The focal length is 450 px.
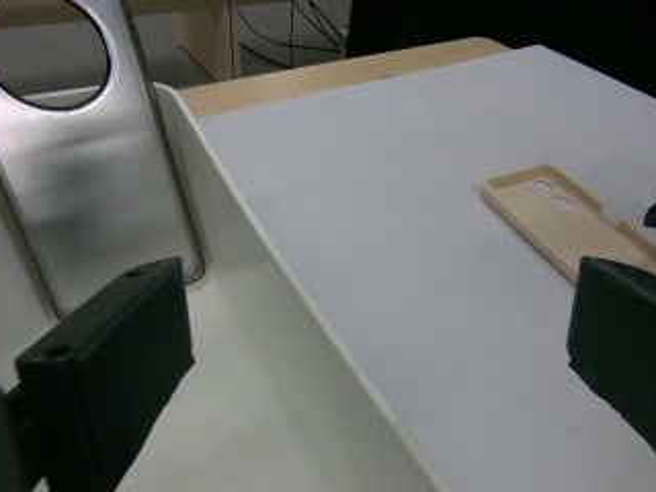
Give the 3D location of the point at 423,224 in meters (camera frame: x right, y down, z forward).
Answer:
(0.070, -0.016, 0.322)

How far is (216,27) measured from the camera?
1.67 m

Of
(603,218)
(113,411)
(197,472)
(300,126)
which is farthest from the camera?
(300,126)

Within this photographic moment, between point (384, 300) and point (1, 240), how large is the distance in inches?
7.68

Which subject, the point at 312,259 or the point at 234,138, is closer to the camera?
the point at 312,259

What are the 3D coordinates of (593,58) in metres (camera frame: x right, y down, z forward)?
(0.638, -0.450, 1.038)

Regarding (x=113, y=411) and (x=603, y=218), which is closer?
(x=113, y=411)

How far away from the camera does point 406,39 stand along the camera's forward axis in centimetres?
146.6

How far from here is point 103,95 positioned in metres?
0.22

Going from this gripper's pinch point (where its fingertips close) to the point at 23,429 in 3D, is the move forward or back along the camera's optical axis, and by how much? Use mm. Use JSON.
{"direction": "back", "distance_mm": 55}

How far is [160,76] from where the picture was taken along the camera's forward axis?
183.8cm

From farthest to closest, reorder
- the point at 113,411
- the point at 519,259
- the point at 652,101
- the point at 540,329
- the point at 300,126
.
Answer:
the point at 652,101
the point at 300,126
the point at 519,259
the point at 540,329
the point at 113,411

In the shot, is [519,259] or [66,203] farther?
[519,259]

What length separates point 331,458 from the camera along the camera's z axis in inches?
7.04

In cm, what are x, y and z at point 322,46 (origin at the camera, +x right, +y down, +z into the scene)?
(-2.3, -95.0, 211.3)

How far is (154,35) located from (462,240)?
2257 mm

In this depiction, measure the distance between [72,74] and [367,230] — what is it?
198.2cm

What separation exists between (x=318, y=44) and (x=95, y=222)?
2.10 meters

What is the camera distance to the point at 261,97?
478 mm

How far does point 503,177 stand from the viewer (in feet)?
1.18

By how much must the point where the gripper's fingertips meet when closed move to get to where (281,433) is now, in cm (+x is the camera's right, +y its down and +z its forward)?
(-3.5, 7.9, 9.2)

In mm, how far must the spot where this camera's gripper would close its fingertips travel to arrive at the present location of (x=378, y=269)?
174

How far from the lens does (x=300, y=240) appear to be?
0.981 feet

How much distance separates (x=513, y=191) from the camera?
1.188ft

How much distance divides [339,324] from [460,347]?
7.0cm

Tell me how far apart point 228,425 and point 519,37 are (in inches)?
51.08

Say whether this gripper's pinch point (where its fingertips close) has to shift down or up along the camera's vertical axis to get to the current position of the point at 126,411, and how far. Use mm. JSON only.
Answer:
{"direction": "down", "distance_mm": 19}
